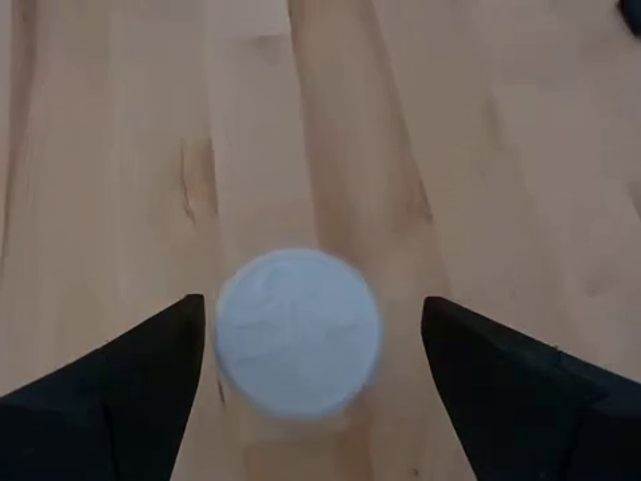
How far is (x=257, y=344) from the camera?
0.305 ft

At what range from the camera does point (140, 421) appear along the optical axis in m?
0.065

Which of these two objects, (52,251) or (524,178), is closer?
(52,251)

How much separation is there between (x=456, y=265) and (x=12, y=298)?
7.20 inches

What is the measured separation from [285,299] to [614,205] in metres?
0.180

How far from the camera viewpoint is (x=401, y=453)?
6.30 inches

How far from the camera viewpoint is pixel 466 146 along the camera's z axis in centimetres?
20.9

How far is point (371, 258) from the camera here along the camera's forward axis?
185 millimetres

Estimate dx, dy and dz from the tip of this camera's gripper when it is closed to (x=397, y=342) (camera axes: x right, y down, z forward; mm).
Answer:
(30, 20, 64)

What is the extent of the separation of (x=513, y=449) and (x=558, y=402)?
0.016 meters

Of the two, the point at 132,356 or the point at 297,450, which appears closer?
the point at 132,356

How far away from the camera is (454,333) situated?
0.308ft

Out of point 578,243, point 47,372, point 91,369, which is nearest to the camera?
point 91,369

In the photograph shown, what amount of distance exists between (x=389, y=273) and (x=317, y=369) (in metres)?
0.096

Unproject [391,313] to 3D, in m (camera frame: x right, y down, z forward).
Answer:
(0.028, 0.029, 0.178)

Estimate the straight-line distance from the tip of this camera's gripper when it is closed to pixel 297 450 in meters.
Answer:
0.074

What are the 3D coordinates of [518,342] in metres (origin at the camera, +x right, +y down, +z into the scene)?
(0.036, 0.019, 0.082)

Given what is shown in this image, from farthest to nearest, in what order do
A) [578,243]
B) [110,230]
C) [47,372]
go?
[578,243] → [110,230] → [47,372]

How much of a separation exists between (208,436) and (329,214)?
10.0 centimetres

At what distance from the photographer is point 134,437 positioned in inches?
2.45

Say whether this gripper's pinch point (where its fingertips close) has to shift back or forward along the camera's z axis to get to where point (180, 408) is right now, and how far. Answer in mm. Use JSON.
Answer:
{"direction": "back", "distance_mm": 26}

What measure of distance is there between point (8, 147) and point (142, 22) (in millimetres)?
92

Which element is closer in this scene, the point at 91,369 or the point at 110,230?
the point at 91,369

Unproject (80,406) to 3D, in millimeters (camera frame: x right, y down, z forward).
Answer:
(-30, 21, 52)

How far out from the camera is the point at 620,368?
18.0 cm

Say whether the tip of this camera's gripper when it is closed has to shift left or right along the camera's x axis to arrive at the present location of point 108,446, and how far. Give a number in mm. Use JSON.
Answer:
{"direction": "left", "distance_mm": 28}

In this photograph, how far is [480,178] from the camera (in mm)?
204
